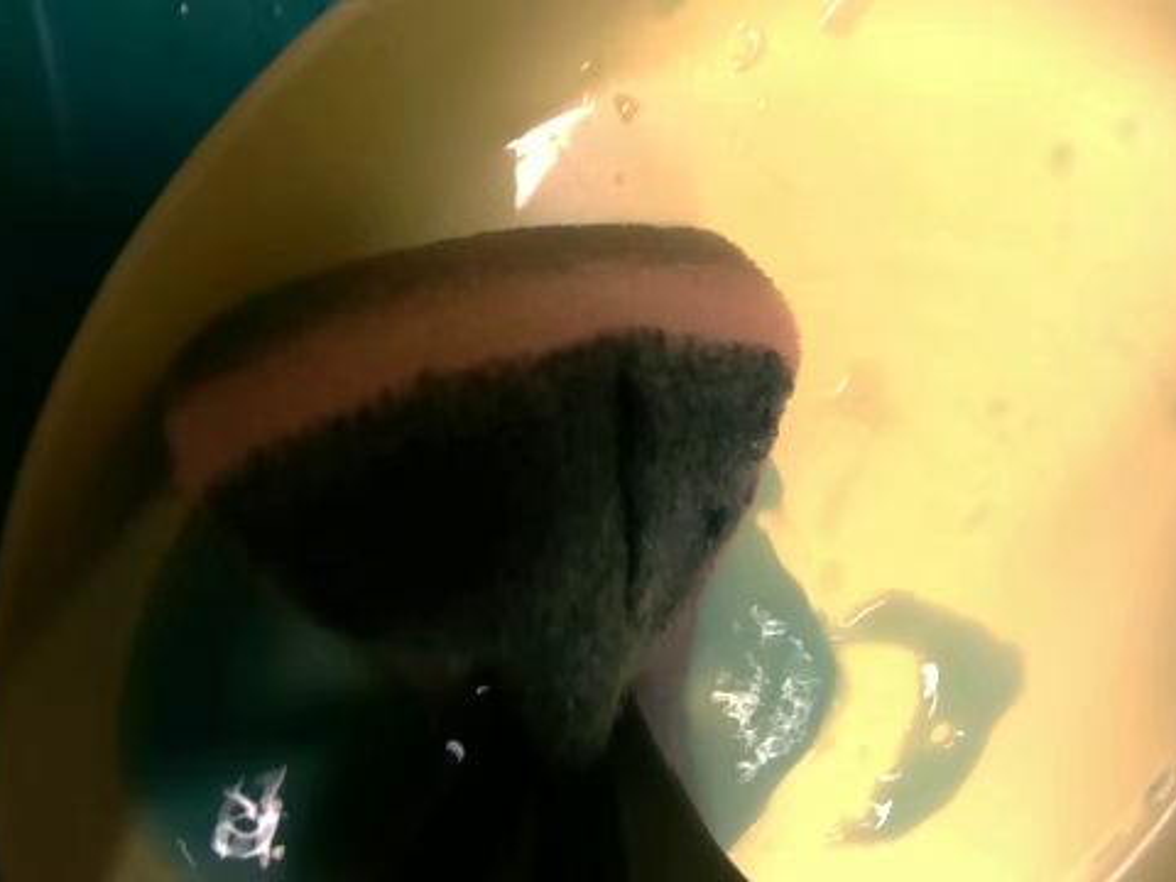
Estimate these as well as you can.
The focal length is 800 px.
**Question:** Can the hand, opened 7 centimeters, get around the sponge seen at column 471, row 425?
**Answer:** yep

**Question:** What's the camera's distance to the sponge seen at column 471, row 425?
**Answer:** 7.1 centimeters

